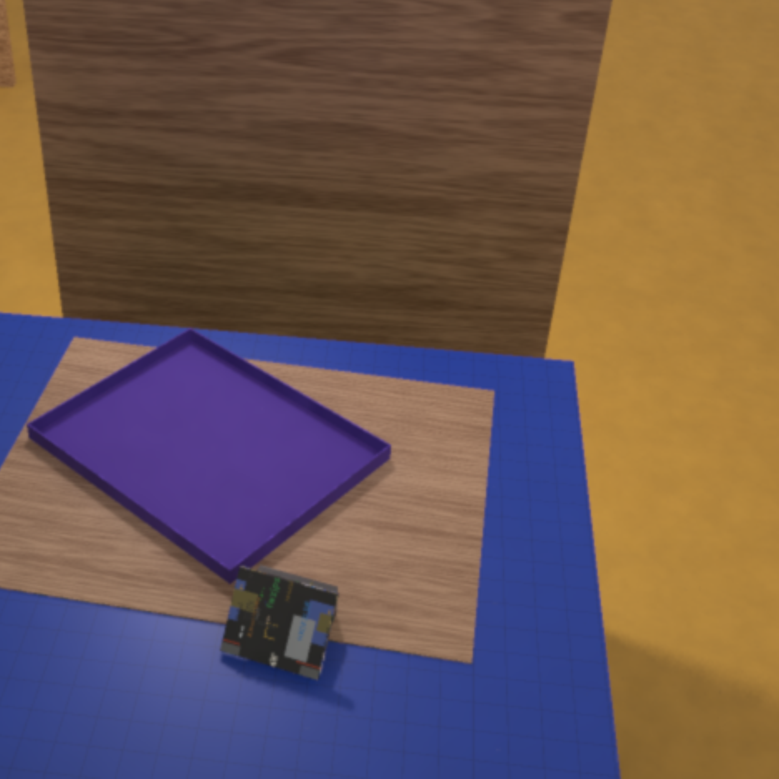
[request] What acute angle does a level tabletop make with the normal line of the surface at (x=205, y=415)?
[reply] 90°
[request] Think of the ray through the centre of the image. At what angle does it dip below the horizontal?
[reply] 39°
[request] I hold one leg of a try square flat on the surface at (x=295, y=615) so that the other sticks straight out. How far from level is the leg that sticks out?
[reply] 41°
